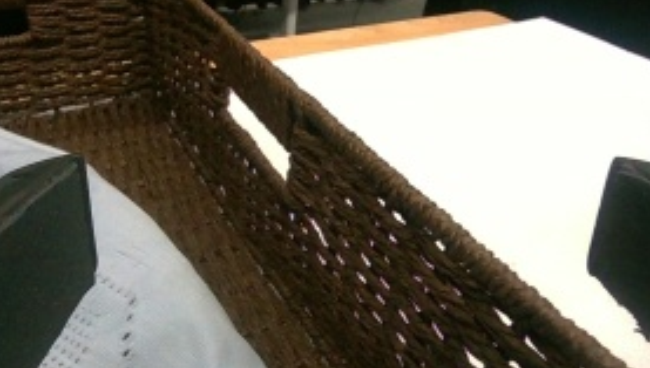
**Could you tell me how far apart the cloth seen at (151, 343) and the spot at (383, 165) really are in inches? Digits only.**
4

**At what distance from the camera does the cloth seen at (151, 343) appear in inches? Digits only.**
7

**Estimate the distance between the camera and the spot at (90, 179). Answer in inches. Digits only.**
9

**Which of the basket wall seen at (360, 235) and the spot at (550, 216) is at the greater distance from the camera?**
spot at (550, 216)

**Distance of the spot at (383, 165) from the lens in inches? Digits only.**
7

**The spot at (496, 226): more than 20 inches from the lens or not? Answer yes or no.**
no

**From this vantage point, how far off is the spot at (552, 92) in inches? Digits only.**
20

